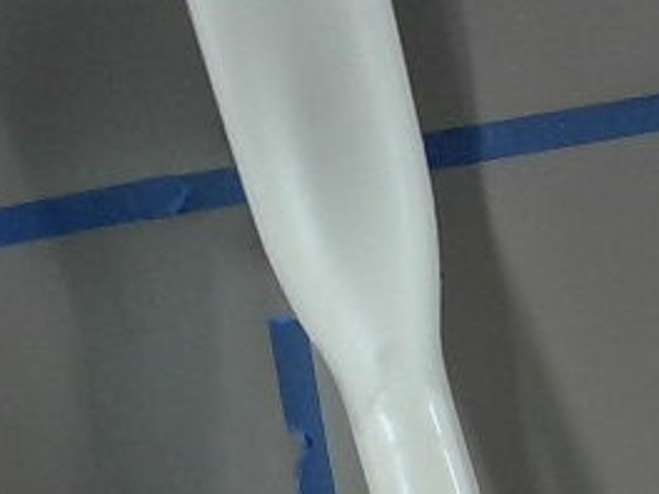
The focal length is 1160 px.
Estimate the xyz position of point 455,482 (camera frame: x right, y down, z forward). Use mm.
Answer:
(27, 51, 250)

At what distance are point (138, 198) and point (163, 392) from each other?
0.053m

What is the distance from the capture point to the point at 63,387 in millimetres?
302

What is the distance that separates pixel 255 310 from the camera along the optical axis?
11.82 inches

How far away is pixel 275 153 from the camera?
23.2cm

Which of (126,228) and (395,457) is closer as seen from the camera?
(395,457)

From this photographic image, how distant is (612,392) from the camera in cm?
31.6

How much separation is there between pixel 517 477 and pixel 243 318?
0.090 m

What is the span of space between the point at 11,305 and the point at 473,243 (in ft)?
0.389

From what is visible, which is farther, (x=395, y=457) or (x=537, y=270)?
(x=537, y=270)

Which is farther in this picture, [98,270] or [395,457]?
[98,270]

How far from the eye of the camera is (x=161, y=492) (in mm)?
313

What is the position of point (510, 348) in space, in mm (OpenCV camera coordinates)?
(49, 27, 310)

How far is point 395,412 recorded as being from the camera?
245mm

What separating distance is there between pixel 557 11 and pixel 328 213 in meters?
0.092

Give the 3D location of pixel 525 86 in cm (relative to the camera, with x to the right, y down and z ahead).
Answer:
(4.9, -4.1, 29.0)

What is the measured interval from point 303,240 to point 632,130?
0.106 metres

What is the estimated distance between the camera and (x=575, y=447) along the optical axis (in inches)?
12.60

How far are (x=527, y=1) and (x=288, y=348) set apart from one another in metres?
0.107

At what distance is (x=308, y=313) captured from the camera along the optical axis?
24.4 cm

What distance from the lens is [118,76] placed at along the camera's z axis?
0.920 ft
